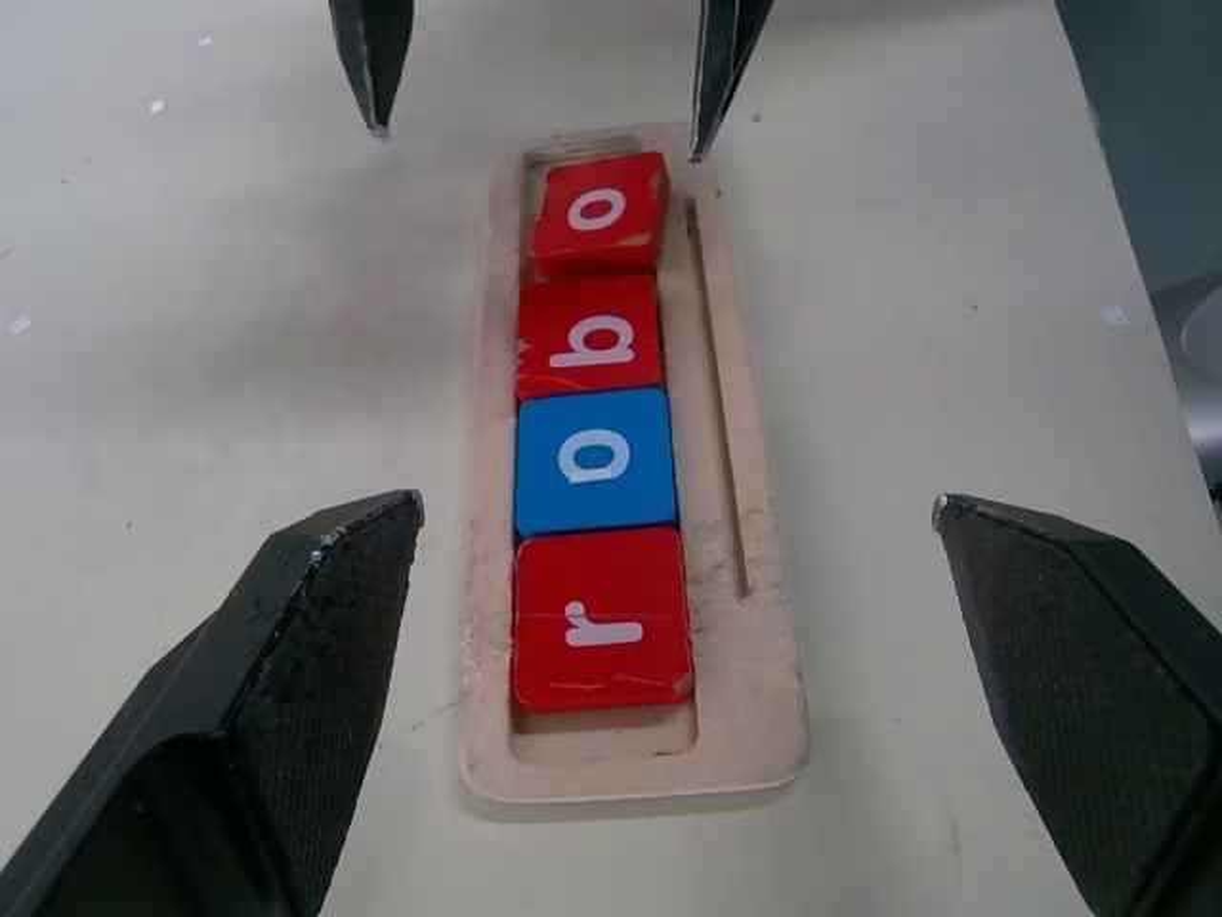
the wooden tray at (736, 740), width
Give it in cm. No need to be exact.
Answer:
approximately 6 centimeters
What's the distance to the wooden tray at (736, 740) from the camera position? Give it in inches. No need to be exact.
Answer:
approximately 5 inches
